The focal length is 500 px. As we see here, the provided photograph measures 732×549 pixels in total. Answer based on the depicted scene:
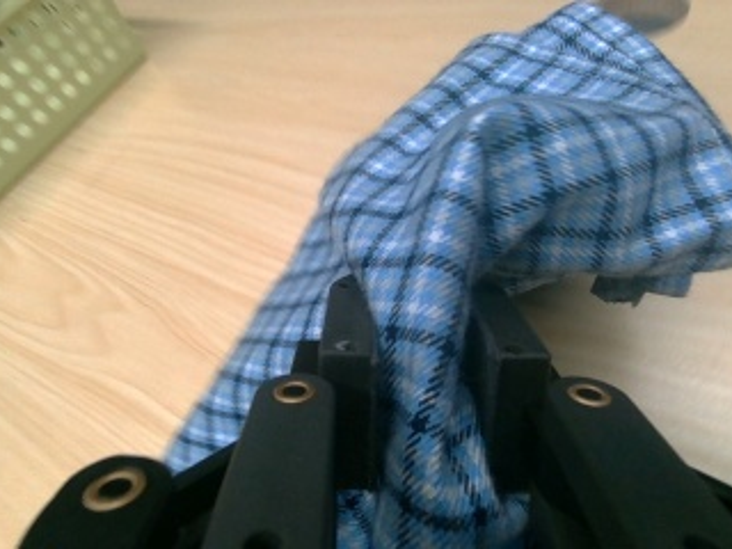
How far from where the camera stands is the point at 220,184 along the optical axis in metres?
0.29

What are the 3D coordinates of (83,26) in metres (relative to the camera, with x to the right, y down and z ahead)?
(-0.211, -0.185, 0.366)

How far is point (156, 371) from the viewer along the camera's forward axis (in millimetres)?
224

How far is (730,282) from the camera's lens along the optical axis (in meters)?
0.17

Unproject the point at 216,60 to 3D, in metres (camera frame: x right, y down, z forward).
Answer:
(-0.114, -0.163, 0.377)

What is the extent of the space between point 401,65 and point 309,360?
10.22 inches

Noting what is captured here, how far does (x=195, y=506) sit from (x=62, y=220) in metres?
0.31

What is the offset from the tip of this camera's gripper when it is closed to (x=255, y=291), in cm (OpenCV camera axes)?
(-6.0, 0.2, 12.1)

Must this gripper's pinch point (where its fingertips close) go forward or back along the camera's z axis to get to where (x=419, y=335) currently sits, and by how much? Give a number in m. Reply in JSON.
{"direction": "back", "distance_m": 0.034}

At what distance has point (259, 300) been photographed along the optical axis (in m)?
0.23

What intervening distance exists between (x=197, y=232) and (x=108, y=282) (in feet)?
0.18

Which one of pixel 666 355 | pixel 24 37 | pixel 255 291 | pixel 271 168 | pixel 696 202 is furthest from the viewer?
pixel 24 37

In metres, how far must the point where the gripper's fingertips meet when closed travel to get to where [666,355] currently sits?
0.11

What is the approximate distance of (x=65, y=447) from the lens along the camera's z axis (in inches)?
8.48

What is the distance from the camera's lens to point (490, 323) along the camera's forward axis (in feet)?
0.27

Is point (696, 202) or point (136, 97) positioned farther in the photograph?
point (136, 97)

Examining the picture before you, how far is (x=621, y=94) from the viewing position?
0.10 m

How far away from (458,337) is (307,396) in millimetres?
26

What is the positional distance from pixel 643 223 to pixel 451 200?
39 mm

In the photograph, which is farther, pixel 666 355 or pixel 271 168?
pixel 271 168

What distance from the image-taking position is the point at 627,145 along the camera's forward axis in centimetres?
8.7

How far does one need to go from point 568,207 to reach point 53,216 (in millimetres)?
336

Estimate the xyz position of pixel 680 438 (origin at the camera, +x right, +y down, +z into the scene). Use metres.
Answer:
(0.095, 0.050, 0.150)

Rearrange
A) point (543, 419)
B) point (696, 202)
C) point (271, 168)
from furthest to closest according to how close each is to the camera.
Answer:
1. point (271, 168)
2. point (696, 202)
3. point (543, 419)

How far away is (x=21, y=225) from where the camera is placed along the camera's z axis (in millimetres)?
328

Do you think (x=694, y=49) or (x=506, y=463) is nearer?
(x=506, y=463)

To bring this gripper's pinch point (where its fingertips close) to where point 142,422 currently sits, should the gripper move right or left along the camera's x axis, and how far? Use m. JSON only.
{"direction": "left", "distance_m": 0.103}
